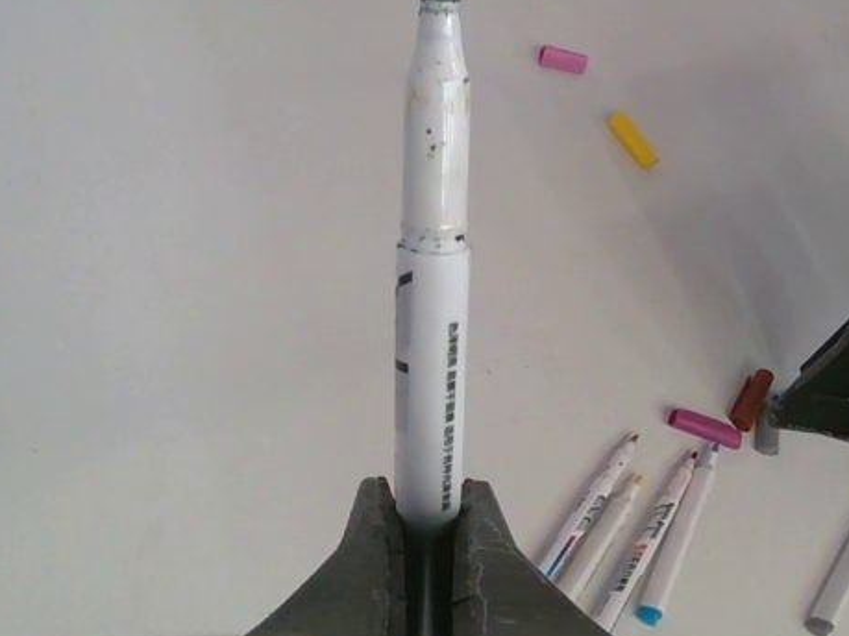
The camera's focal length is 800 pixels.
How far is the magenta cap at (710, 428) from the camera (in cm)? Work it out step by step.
True span ~ 4.4 cm
Opposite edges: (671, 415), (742, 440)
Span in the image = sqrt((742 - 671)**2 + (440 - 415)**2) = 75 px
Depth = focal length * true span / span in the image = 800 * 4.4 / 75 = 46.9 cm
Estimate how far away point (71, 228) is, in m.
0.397
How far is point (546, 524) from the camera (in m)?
0.412
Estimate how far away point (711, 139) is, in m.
0.530
